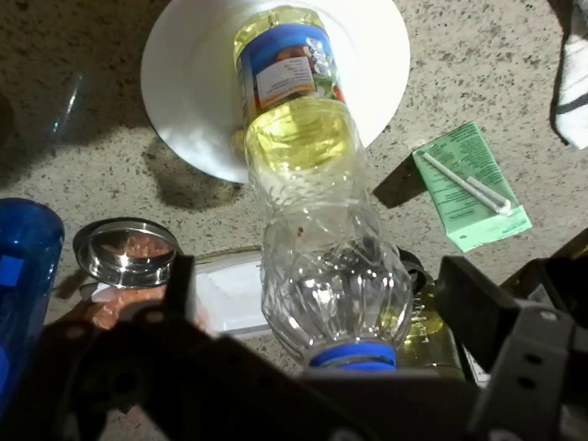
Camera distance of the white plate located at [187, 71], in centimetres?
37.3 centimetres
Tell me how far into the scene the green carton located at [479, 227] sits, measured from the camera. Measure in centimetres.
38.6 centimetres
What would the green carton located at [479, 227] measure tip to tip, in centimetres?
11.4 centimetres
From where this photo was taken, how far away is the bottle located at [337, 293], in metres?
0.219 metres
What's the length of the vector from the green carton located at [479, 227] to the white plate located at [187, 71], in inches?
11.1 inches
